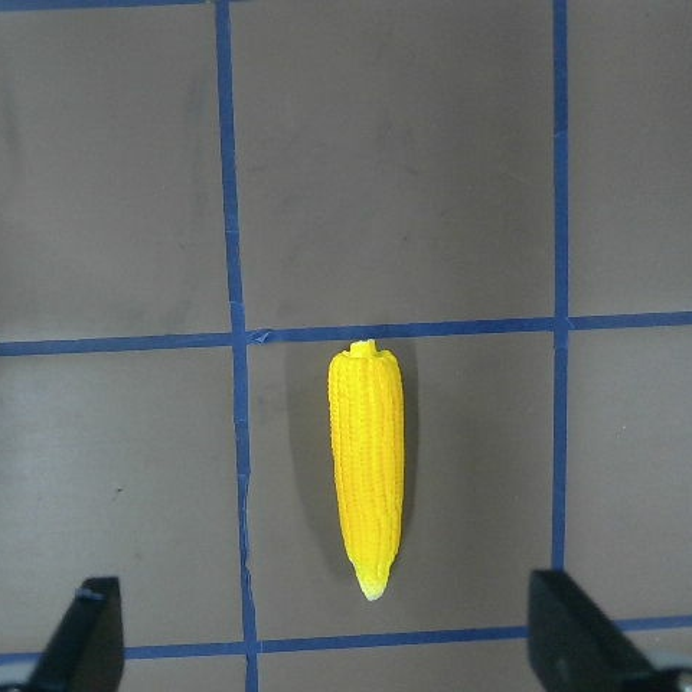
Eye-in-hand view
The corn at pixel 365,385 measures 4.7 cm across.
